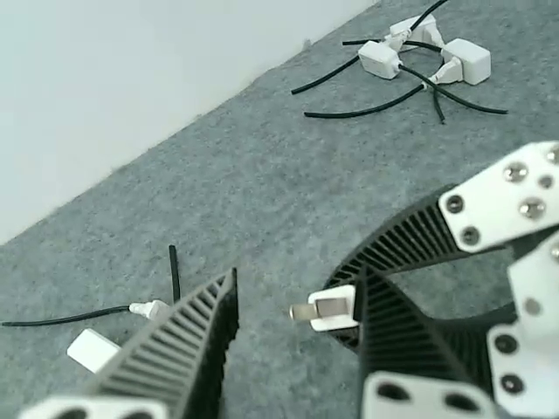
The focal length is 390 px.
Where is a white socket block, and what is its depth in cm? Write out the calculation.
Pixel: (474, 57)
Edge pixels: (452, 41), (488, 77)
Apparent span = sqrt((488 - 452)^2 + (77 - 41)^2) = 51 px
Physical span ≈ 5.2 cm
Depth = focal length * physical span / apparent span = 390 * 5.2 / 51 = 39.8 cm
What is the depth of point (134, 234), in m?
0.38
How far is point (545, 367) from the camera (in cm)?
9.4
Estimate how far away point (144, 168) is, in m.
0.46
